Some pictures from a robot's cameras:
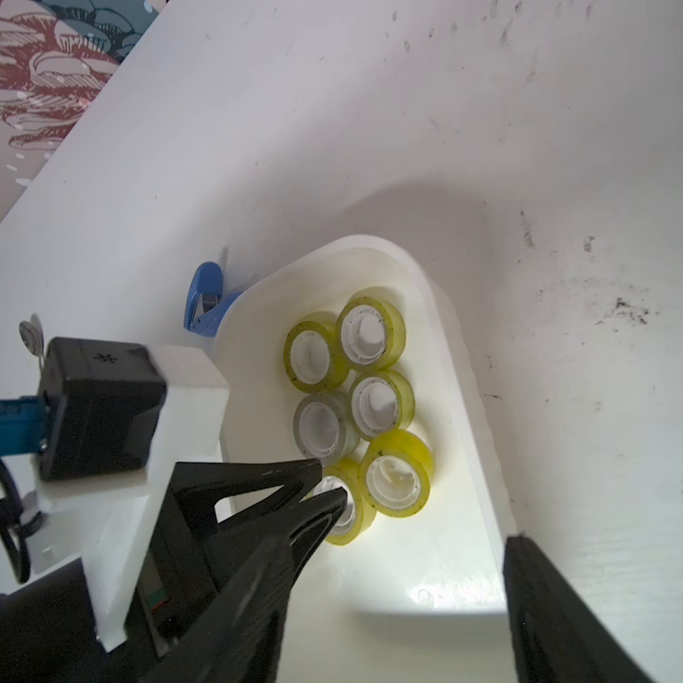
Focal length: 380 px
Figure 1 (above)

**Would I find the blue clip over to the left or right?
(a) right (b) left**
(b) left

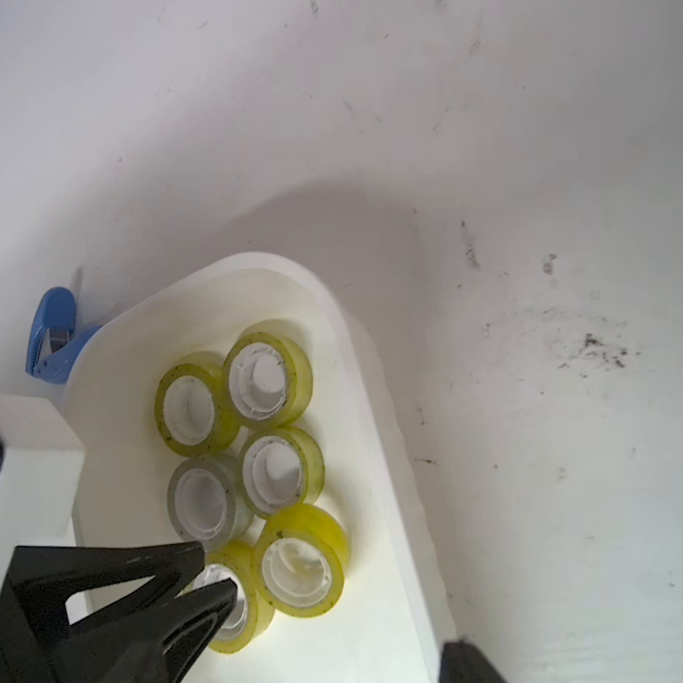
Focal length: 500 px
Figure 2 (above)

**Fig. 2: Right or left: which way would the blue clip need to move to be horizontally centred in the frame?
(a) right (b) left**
(a) right

